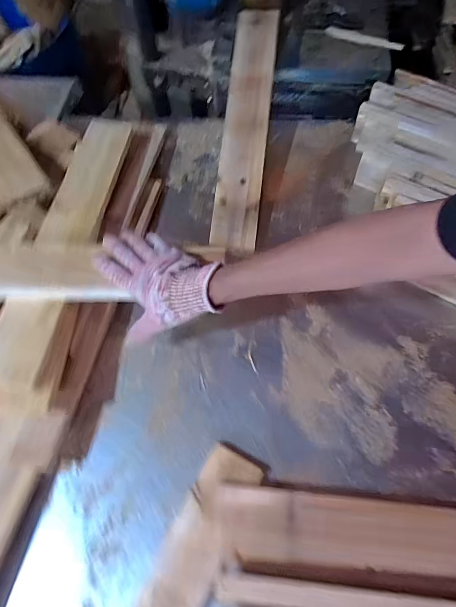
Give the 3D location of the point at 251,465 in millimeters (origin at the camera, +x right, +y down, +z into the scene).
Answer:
(29, 205, 475)

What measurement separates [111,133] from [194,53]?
1.060 feet

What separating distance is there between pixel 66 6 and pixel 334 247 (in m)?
0.938

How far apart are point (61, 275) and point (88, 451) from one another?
247 mm

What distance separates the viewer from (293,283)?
0.404m

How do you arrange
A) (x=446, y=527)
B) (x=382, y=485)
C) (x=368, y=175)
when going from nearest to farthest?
(x=446, y=527)
(x=382, y=485)
(x=368, y=175)

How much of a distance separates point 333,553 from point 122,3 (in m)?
1.042

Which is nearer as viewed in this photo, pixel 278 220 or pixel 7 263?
pixel 7 263

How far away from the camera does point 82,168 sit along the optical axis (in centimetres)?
61.6

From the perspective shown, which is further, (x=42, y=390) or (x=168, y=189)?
(x=168, y=189)

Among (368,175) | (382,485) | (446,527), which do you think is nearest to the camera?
(446,527)

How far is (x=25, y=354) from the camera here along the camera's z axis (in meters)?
0.472

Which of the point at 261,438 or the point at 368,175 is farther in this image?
the point at 368,175

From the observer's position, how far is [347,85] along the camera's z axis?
70.5 centimetres

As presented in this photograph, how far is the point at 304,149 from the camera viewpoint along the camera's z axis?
73.9 cm

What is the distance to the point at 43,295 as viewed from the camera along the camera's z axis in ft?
1.634

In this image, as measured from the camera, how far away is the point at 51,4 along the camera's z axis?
2.778 ft

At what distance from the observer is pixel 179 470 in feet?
1.621

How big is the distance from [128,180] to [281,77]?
1.200 ft

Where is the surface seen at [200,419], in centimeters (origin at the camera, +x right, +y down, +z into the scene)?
(-3.9, 16.1, 51.7)

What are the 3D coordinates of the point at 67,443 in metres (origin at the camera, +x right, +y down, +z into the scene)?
(-0.222, 0.192, 0.508)

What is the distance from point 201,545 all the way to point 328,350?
301 millimetres

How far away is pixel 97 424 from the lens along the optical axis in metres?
0.530
